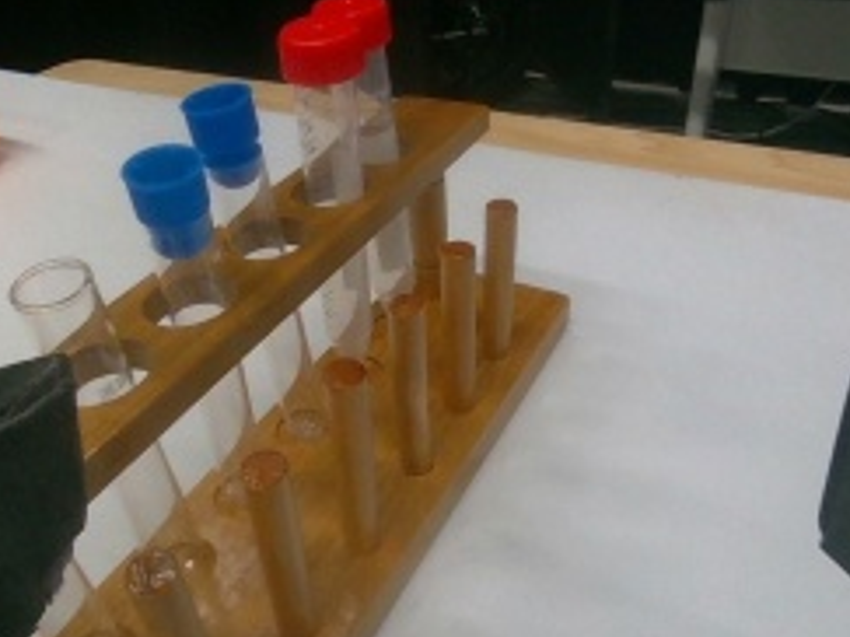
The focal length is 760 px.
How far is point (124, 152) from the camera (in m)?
0.484
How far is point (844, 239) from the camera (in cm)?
32.7
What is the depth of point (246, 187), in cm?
17.7
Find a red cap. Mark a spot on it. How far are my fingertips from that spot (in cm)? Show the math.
Where the fingertips would meet: pixel (433, 386), depth ≈ 11.2 cm
Red cap: pixel (320, 43), depth ≈ 17.9 cm
Ahead = object depth − fingertip depth = 17.9 − 11.2 = 6.7 cm
Right of the fingertips ≈ -2.1 cm
Down from the fingertips ≈ -7.7 cm
Straight-line distance = √(ahead² + right² + down²) = √(6.7² + (-2.1)² + (-7.7)²) = 10.4 cm
